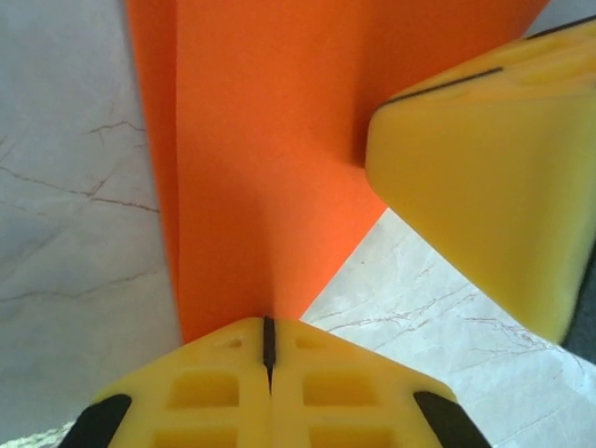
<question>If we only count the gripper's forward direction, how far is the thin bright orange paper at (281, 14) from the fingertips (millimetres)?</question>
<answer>About 7 millimetres.</answer>
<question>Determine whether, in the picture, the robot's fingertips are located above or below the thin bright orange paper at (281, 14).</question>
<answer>Below.</answer>
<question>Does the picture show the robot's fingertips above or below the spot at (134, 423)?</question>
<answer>Above.</answer>
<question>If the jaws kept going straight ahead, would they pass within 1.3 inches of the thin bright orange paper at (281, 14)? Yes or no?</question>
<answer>No.</answer>
